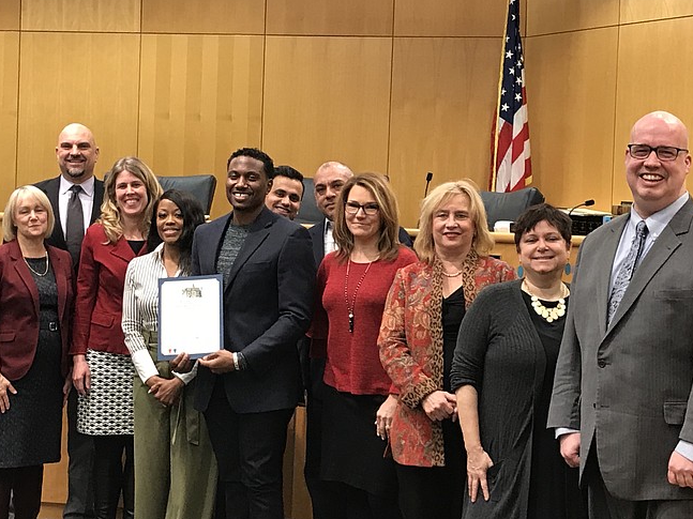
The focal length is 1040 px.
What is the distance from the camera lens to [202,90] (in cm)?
840

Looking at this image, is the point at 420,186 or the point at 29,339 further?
the point at 420,186

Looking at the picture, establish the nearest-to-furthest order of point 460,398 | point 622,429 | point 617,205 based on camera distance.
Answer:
point 622,429 → point 460,398 → point 617,205

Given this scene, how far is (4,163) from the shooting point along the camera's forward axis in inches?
334

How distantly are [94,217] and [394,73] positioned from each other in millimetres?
4122

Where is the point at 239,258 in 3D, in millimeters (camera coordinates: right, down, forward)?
(-387, -4, 3752)

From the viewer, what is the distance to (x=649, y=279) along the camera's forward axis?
250 centimetres

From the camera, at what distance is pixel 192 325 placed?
3.70 metres

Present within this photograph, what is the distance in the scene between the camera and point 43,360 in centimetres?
420

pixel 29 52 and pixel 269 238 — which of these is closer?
pixel 269 238

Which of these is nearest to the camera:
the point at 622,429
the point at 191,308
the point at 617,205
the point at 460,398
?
the point at 622,429

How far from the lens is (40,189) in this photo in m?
4.47

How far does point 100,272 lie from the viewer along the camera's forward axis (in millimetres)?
4195

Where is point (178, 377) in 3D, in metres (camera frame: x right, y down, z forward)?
(-0.63, 0.44, 3.89)

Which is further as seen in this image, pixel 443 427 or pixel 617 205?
pixel 617 205

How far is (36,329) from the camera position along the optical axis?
418 cm

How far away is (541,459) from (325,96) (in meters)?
5.67

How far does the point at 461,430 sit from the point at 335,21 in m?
5.51

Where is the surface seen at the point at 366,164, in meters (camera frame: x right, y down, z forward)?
(0.16, -0.76, 8.33)

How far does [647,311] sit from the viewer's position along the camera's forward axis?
249 centimetres

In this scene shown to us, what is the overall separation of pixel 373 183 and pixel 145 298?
3.24 feet

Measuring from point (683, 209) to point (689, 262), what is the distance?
157mm

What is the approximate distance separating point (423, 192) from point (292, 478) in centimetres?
407
